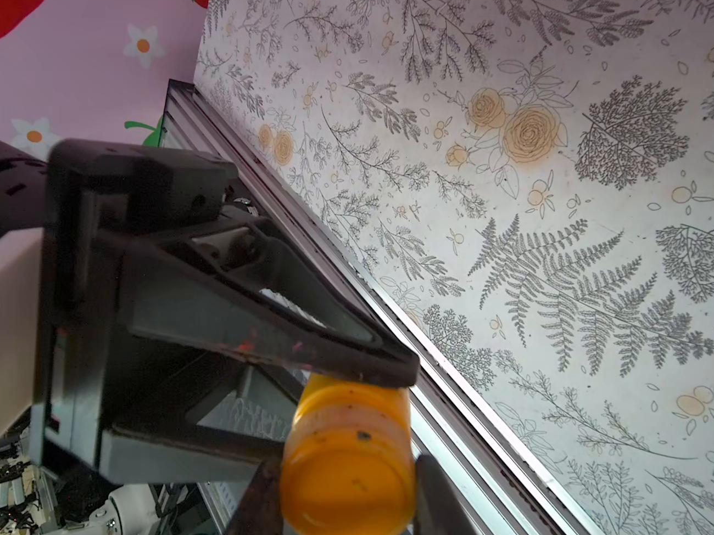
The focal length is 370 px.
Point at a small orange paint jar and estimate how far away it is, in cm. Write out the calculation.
Position in the image: (346, 486)
Opposite edges: (284, 457), (414, 473)
Span in the image = √((414 − 284)² + (473 − 457)²) = 131 px
Physical span ≈ 2.8 cm
Depth = focal length × physical span ÷ span in the image = 370 × 2.8 ÷ 131 = 7.9 cm
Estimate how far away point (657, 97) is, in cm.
22.4
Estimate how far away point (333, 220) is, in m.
0.42
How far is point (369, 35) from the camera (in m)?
0.36
